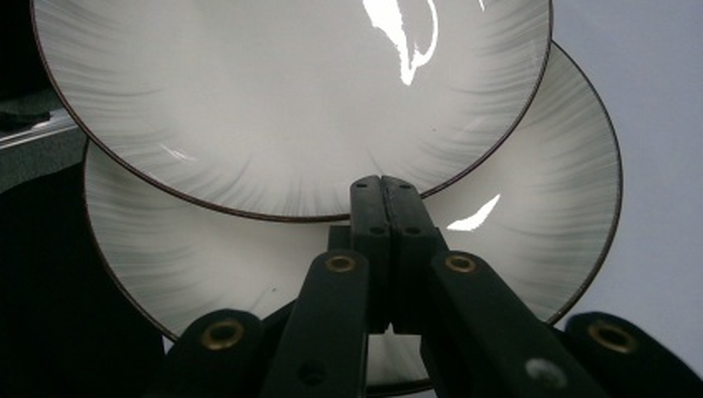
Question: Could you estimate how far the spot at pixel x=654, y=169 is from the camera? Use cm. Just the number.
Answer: 15.8

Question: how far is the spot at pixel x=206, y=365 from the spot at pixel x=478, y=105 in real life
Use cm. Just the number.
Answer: 14.0

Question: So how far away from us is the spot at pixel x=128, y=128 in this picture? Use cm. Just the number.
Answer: 12.5

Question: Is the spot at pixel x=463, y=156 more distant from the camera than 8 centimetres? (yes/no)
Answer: Yes

